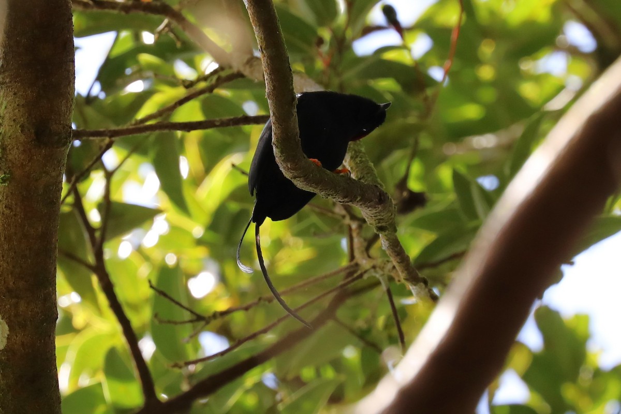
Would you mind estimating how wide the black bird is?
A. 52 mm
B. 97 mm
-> A
